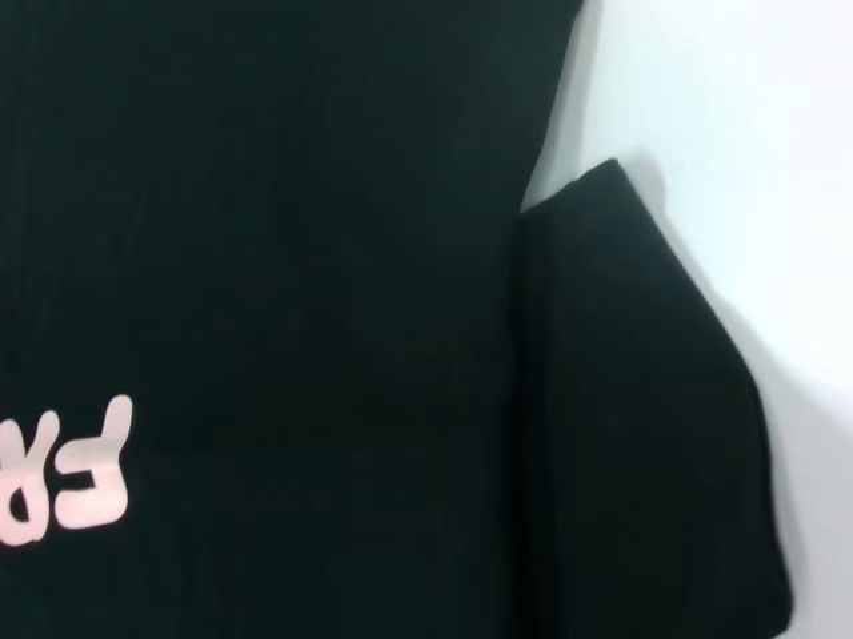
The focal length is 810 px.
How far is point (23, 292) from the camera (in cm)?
34.0
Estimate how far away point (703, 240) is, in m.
0.22
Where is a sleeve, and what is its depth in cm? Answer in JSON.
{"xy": [653, 542], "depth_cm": 20.3}
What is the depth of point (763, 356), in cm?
20.5
